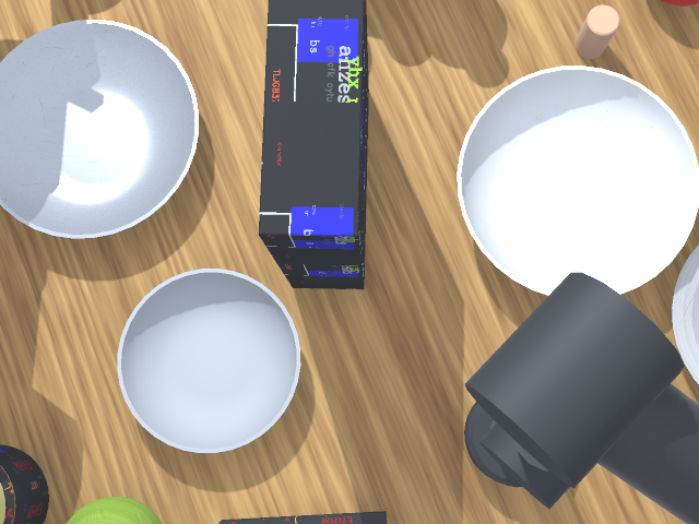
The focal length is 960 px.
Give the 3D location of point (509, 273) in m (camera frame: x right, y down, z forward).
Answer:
(0.117, 0.008, 0.702)

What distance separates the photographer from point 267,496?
725 mm

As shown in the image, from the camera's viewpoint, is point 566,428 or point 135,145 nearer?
point 566,428

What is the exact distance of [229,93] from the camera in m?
0.778

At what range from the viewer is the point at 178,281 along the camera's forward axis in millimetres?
723

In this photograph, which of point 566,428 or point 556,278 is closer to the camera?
point 566,428

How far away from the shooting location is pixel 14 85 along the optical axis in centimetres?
76.3

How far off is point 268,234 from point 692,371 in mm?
359

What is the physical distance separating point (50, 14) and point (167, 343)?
293 millimetres

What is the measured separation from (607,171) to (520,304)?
0.413 feet

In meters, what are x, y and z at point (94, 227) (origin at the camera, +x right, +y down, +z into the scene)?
(-0.196, -0.026, 0.738)

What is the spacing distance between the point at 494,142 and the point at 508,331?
14.7 cm

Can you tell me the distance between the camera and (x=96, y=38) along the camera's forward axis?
30.09 inches

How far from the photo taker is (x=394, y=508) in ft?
2.364

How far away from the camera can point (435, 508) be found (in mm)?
720

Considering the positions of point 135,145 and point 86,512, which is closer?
point 86,512

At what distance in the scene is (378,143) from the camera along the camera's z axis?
0.768 m
